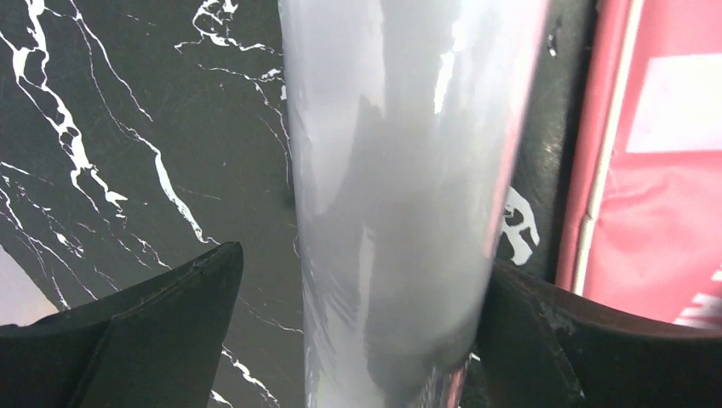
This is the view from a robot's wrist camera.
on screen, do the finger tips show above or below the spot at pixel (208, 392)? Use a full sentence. In the photo, the finger tips are above the spot at pixel (208, 392).
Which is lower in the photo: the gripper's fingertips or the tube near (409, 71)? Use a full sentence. The gripper's fingertips are lower in the photo.
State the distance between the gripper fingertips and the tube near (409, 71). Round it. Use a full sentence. The distance from the fingertips to the tube near (409, 71) is 0.09 m.
